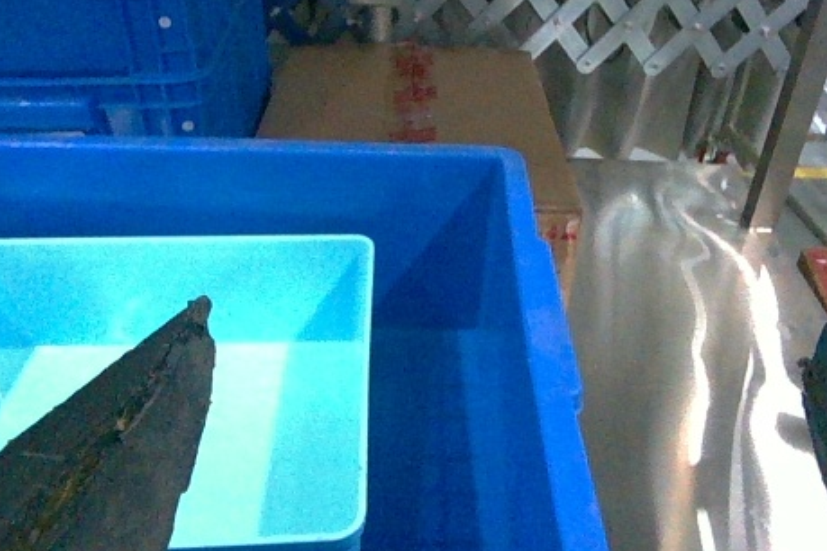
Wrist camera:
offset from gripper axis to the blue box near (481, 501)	Right: 1.2 centimetres, down: 34.5 centimetres.
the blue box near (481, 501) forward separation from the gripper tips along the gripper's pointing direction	21.8 centimetres.
